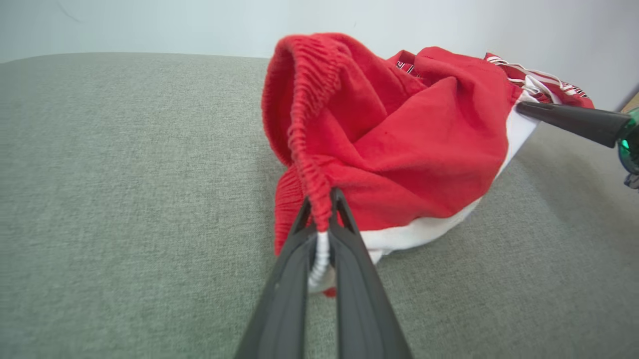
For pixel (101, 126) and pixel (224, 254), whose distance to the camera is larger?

Pixel (101, 126)

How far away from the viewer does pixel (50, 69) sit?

Approximately 23.9 centimetres

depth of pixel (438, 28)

Approximately 54.8 centimetres

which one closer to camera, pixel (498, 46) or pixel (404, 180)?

Pixel (404, 180)

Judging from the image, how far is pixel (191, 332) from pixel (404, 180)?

Approximately 11.9 centimetres

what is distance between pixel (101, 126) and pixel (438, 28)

Approximately 65.1 centimetres

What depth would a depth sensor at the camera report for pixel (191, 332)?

Approximately 10.1 centimetres

